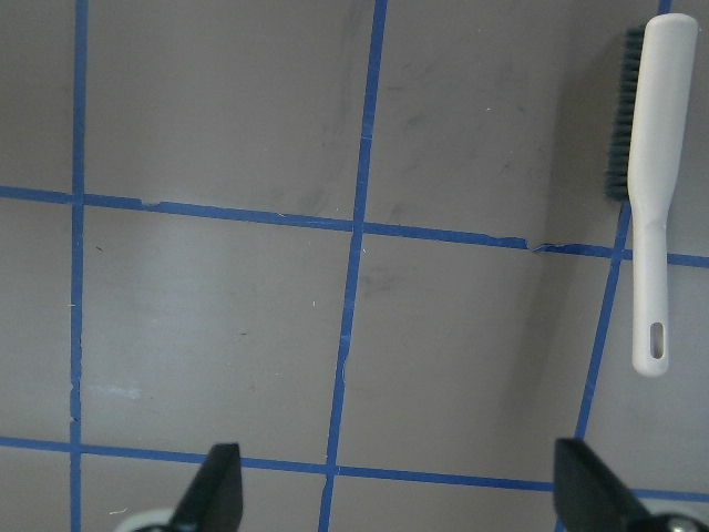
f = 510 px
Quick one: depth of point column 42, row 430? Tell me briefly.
The depth is 0.486 m.
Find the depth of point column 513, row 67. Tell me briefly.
Close to 0.431 m.
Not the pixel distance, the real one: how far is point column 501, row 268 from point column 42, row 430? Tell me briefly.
Roughly 0.456 m in a straight line.
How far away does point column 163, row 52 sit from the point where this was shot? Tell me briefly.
Its depth is about 0.422 m.
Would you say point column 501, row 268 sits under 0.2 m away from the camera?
no
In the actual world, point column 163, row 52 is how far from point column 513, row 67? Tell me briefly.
I get 0.290 m.
